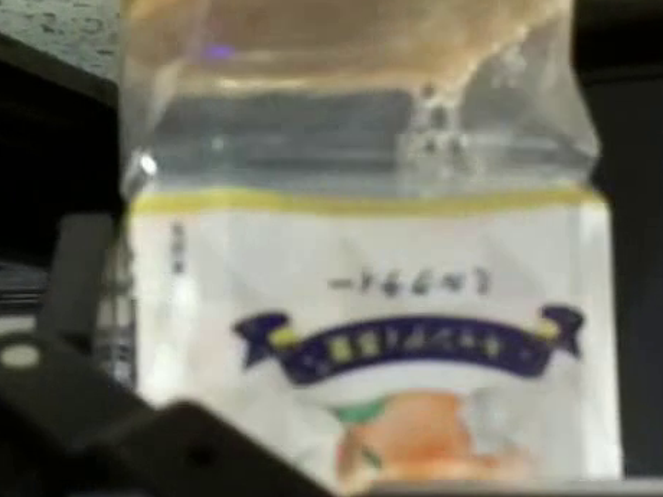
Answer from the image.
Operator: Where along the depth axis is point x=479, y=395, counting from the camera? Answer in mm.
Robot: 147 millimeters
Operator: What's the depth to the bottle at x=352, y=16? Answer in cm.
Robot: 14.2 centimeters
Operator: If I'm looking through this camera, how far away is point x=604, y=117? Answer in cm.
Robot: 27.5 centimeters
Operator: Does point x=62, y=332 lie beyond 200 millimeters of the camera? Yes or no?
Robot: no
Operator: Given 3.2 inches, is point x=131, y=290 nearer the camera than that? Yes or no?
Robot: no
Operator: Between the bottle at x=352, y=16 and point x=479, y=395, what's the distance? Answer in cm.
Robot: 5.4 centimeters
